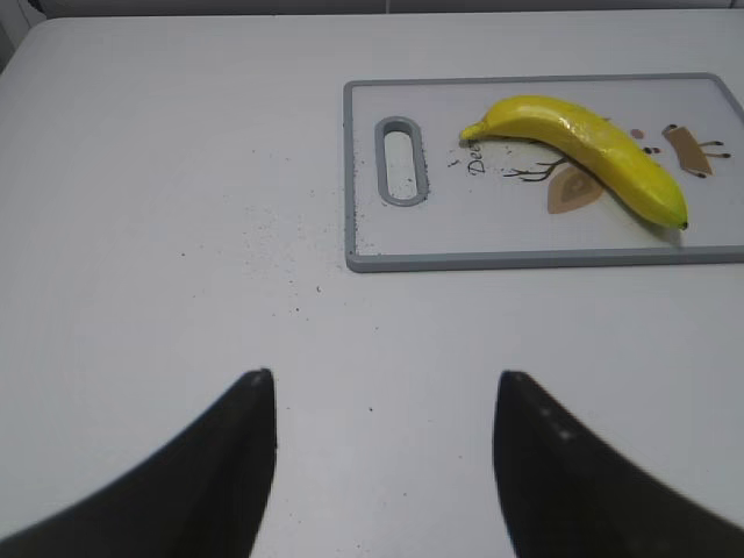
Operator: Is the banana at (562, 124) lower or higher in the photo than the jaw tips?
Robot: Higher.
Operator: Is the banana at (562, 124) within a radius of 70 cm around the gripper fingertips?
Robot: Yes.
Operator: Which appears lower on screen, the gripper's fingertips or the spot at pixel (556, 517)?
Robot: The spot at pixel (556, 517).
